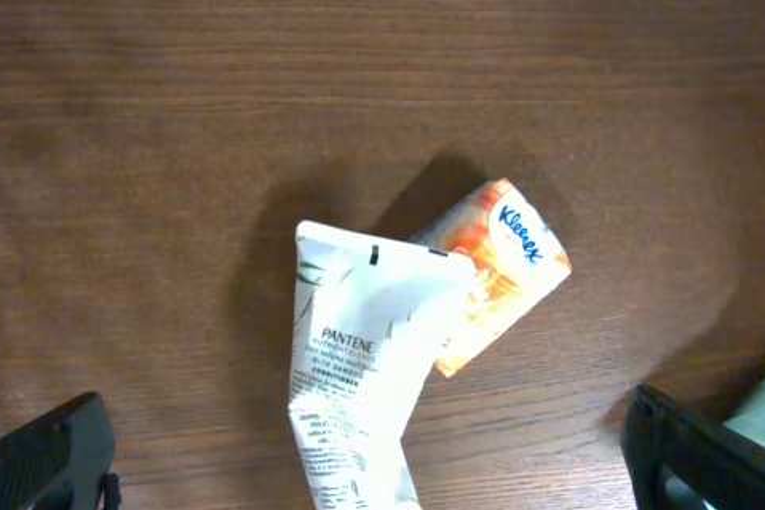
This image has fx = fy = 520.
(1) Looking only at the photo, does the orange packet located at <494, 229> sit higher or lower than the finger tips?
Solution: Higher.
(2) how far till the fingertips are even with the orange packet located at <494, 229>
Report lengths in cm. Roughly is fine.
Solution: 13 centimeters.
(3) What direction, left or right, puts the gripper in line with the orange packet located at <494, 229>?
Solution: Right.
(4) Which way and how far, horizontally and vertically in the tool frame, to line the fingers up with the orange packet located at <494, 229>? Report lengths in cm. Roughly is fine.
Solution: Right by 5 centimeters; down by 2 centimeters.
